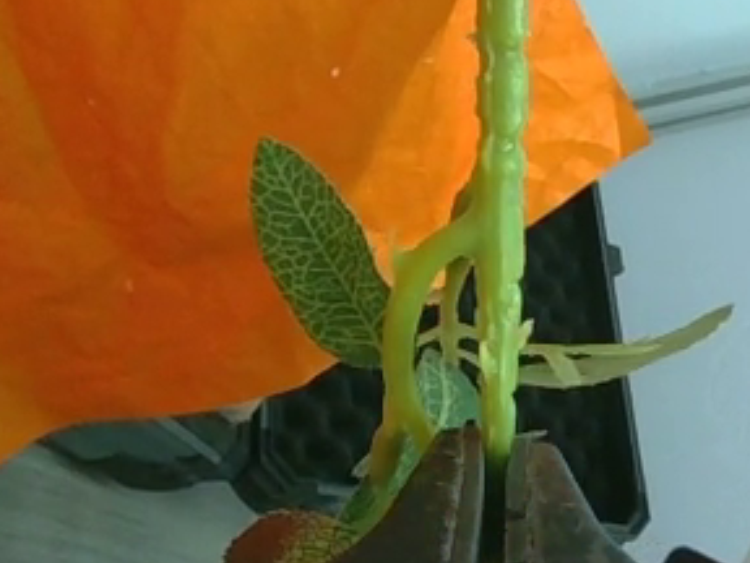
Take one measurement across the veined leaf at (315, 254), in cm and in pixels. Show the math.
Physical size ≈ 1.5 cm
Opposite edges: (275, 275), (361, 232)
Apparent size = √((361 − 275)² + (275 − 232)²) = 96 px
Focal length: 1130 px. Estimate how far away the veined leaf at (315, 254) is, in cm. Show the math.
Distance = focal length × physical size ÷ apparent size = 1130 × 1.5 ÷ 96 = 17.7 cm
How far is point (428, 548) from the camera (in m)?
0.10
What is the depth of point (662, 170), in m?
0.90
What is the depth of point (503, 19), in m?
0.14
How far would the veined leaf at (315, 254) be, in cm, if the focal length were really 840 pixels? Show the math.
Distance = focal length × physical size ÷ apparent size = 840 × 1.5 ÷ 96 = 13.1 cm
